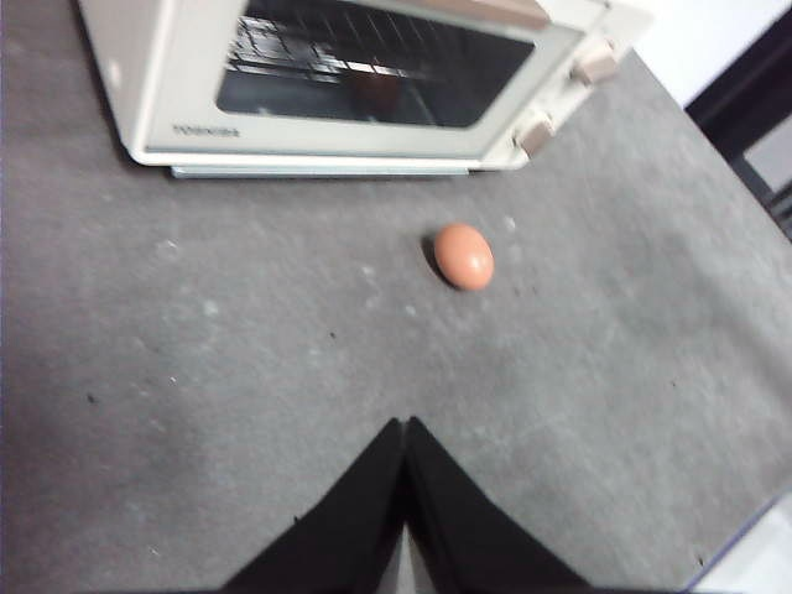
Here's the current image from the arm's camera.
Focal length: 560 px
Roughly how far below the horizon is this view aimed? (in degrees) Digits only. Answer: 46
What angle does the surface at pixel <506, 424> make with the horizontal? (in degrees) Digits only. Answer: 0
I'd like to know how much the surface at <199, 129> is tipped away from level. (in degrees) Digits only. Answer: 89
